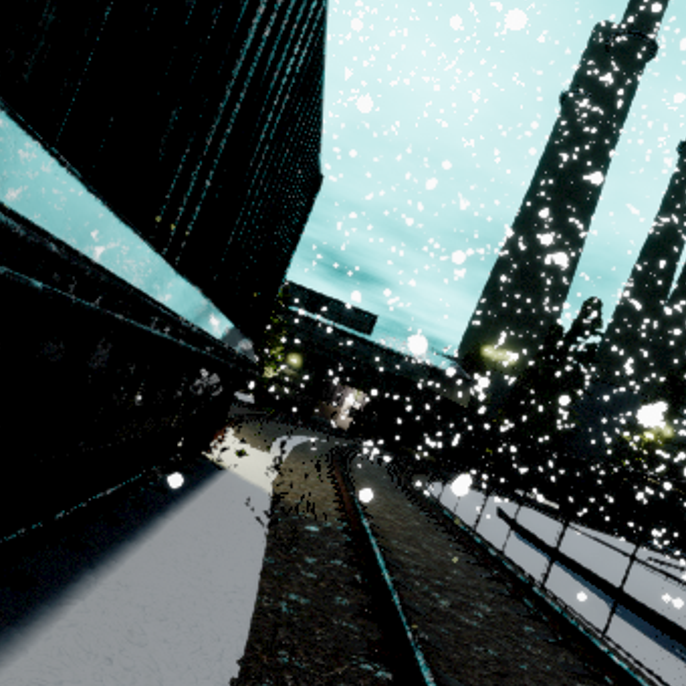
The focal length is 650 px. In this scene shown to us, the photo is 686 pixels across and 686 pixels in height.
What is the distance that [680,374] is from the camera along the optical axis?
56.9 m

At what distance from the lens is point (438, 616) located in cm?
533

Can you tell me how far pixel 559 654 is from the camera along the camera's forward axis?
5.59 meters

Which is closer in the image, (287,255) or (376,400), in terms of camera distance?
(287,255)

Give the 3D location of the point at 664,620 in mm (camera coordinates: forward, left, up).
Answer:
(11158, -5658, -4942)

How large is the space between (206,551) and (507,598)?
13.5ft

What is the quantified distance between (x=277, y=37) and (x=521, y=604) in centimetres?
626

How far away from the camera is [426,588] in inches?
245

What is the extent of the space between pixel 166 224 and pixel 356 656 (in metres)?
2.62

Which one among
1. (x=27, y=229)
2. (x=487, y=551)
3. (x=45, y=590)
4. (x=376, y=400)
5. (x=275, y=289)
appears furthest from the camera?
(x=376, y=400)

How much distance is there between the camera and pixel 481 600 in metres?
6.64

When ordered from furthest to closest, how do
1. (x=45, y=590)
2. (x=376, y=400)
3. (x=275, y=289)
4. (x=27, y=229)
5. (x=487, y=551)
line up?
(x=376, y=400) → (x=487, y=551) → (x=275, y=289) → (x=45, y=590) → (x=27, y=229)

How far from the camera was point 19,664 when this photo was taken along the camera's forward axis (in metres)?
2.23

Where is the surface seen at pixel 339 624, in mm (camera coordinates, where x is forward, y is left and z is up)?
(4122, 25, -1873)

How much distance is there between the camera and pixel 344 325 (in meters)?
57.7

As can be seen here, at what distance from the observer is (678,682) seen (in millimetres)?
7028

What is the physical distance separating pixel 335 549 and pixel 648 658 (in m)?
4.45

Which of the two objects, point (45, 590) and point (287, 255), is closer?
point (45, 590)

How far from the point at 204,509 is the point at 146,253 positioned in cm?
361

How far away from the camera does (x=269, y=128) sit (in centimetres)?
467

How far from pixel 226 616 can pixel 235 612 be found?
0.48 ft

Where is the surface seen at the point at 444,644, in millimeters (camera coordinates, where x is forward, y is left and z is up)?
(4600, -743, -2236)

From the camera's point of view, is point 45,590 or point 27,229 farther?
point 45,590
